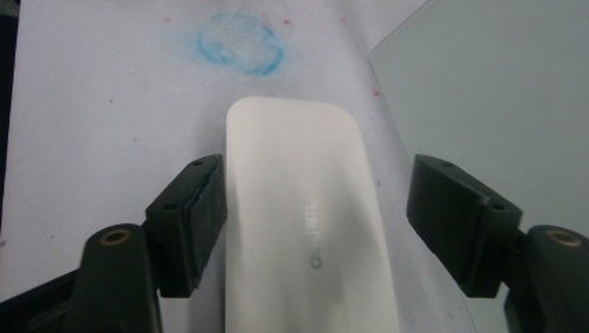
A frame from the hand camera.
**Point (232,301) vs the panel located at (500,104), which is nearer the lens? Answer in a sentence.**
In this photo, of point (232,301) and the panel located at (500,104), the one closer to the camera is point (232,301).

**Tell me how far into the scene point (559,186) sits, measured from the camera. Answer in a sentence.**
Seen from the camera, point (559,186) lies at a depth of 11.8 cm.

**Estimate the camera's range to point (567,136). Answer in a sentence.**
The camera is separated from point (567,136) by 11.6 cm.

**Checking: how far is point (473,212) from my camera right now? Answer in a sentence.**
Point (473,212) is at a depth of 7.2 cm.

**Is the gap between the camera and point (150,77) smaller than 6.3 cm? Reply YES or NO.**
NO

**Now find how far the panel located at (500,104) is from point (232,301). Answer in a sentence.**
The estimated distance from the panel located at (500,104) to point (232,301) is 13.8 cm.

